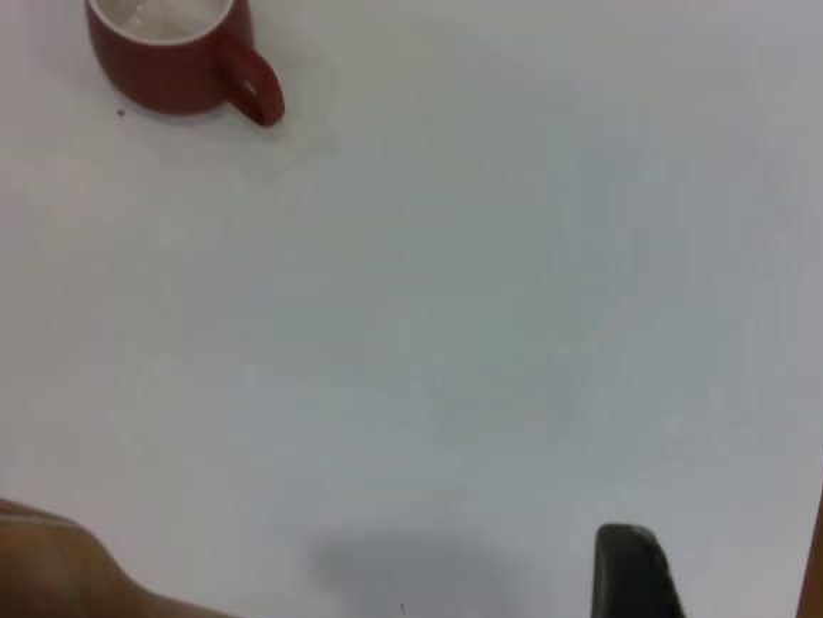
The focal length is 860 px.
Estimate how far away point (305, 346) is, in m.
0.55
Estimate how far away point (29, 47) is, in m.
0.56
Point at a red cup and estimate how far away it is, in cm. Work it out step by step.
Location: (191, 74)
Edges: (100, 63), (266, 63)
Size in pixels = 266 - 100 = 166 px
Real size: about 10.0 cm
Depth = focal length * real size / size in pixels = 860 * 10.0 / 166 = 51.8 cm
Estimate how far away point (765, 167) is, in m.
0.64
